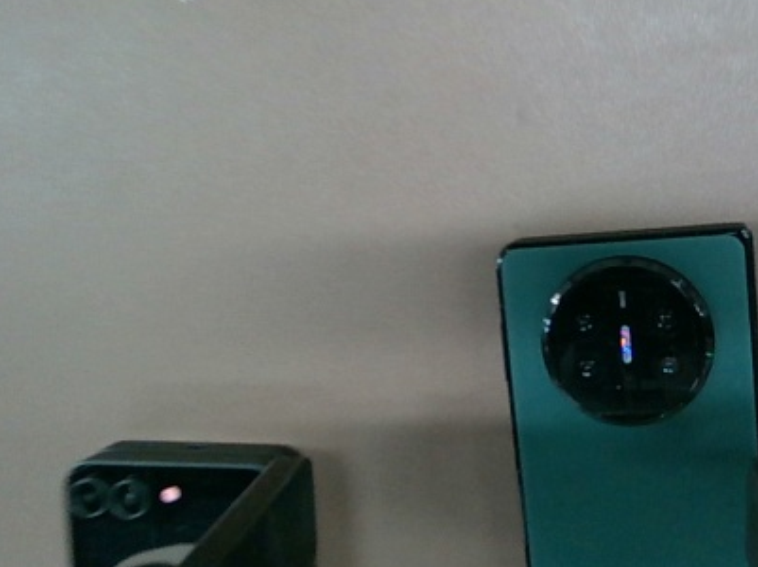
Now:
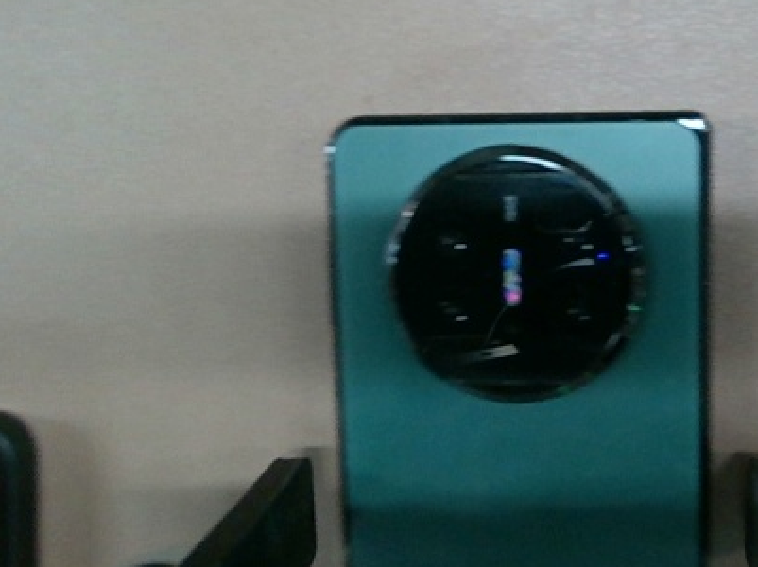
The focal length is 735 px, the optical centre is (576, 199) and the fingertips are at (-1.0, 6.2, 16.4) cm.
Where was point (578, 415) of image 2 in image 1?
[674, 432]
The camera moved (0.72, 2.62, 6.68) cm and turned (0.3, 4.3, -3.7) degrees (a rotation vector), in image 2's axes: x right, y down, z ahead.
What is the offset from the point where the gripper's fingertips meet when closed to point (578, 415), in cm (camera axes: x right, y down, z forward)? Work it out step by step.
In image 1: (674, 432)
Lens distortion: small
With the camera's turn undone = (674, 432) rotated by (-0.3, -4.3, 3.7) degrees = (603, 439)
Parallax in x = 603 - 578 = 25 px
Pixels from centre = 603 - 576 = 27 px
Depth = (focal length * move right - pixels from centre * move ahead) / parallax = (735 * 0.72 - 27 * 6.68) / 25 = (529.2 - 180.36) / 25 = 348.84 / 25 = 14.0 cm
Right of the camera = (x - centre x) * depth / focal length = (578 - 576) * 14.0 / 735 = 0.0 cm
Down from the camera = (y - centre y) * depth / focal length = (415 - 199) * 14.0 / 735 = 4.1 cm
From the fingertips = (right, down, depth) - fingertips = (0.0, 4.1, 14.0) - (-1.0, 6.2, 16.4) = (1.0, -2.1, -2.4) cm
Would closing now pinch that exact spot? no
